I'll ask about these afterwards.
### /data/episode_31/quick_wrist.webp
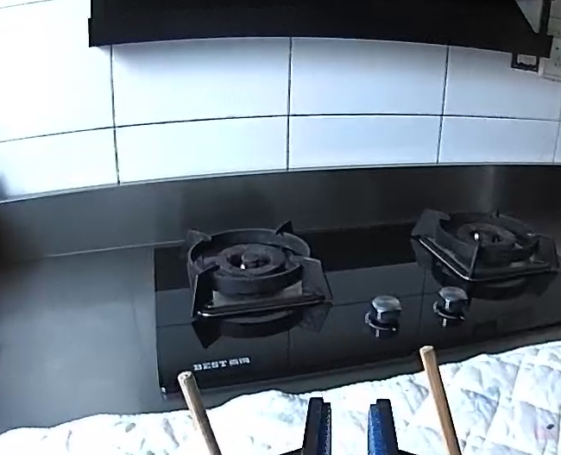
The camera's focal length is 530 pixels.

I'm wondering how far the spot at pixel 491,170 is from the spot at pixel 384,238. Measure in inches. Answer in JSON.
{"result_in": 12.8}
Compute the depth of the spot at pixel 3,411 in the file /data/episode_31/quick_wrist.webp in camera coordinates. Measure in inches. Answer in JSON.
{"result_in": 22.1}
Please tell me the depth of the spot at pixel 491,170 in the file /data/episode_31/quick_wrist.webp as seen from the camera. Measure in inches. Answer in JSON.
{"result_in": 44.3}
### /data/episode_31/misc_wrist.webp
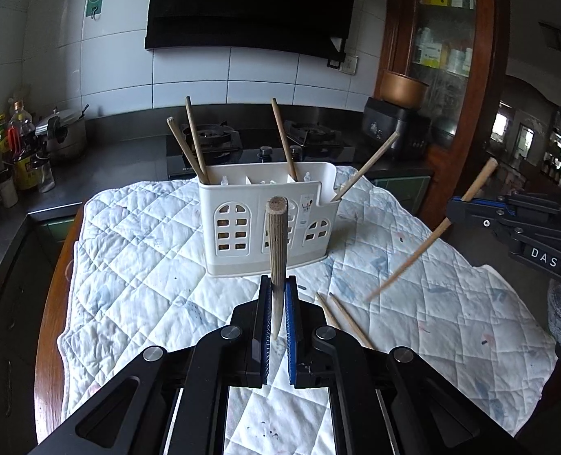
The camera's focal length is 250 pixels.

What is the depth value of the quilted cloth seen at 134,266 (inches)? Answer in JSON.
{"result_in": 13.4}
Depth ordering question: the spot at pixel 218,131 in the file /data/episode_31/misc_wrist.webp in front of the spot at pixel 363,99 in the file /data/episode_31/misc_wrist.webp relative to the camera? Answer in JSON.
{"result": true}
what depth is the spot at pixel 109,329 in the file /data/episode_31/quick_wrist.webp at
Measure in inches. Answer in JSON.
{"result_in": 29.1}
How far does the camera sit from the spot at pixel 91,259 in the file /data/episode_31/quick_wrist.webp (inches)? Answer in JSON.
{"result_in": 37.4}
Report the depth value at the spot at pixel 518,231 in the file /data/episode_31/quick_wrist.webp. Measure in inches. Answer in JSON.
{"result_in": 36.2}
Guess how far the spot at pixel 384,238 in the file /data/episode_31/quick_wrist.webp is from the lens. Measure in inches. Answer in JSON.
{"result_in": 40.3}
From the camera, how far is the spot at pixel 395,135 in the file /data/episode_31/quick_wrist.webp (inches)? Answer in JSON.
{"result_in": 42.4}
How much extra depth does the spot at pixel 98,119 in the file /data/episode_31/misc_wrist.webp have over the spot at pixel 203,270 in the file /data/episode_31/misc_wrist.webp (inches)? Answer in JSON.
{"result_in": 16.1}
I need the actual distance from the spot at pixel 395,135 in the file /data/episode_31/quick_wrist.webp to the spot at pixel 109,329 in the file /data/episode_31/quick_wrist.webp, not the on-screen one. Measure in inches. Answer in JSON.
{"result_in": 26.8}
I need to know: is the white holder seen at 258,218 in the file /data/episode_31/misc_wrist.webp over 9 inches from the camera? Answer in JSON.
{"result": true}
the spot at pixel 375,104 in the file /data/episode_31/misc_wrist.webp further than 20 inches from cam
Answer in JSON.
{"result": true}
